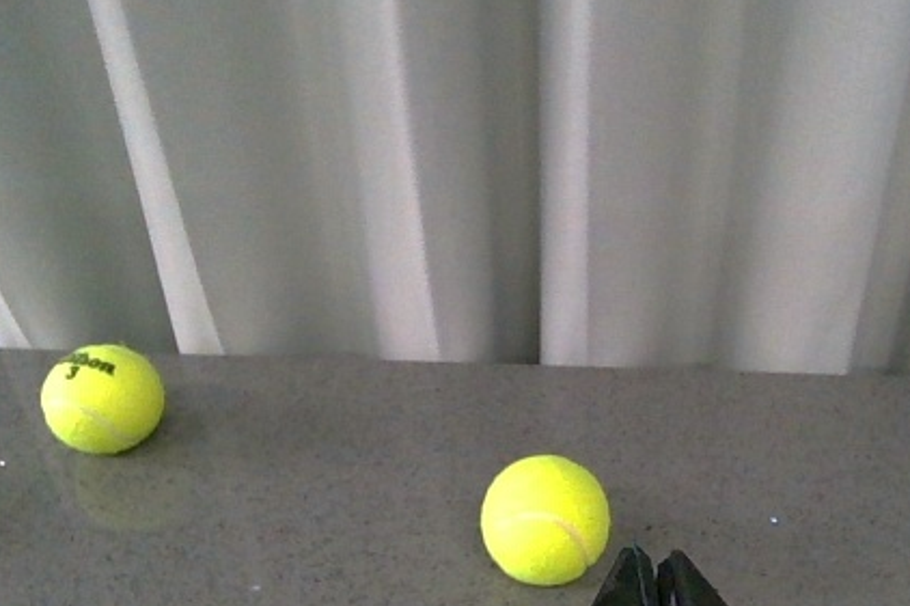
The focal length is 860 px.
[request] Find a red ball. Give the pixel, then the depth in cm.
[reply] No red ball in view
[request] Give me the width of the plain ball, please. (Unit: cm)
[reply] Around 6.8 centimeters
